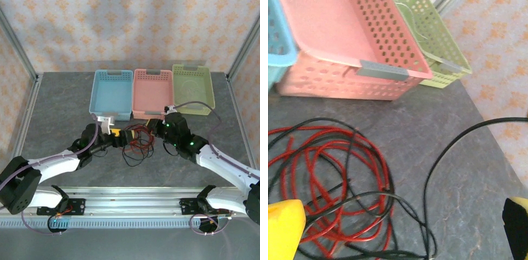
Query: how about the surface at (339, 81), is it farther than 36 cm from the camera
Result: no
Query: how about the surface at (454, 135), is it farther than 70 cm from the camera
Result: no
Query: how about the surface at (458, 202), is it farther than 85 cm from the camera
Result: no
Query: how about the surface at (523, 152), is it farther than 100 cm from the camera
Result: no
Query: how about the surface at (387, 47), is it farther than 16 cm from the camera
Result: yes
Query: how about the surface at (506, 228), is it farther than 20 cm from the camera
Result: no
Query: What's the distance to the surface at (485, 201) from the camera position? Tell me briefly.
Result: 41.4 cm from the camera.
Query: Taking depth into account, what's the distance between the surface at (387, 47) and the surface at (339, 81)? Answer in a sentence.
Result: The distance is about 16.6 cm.
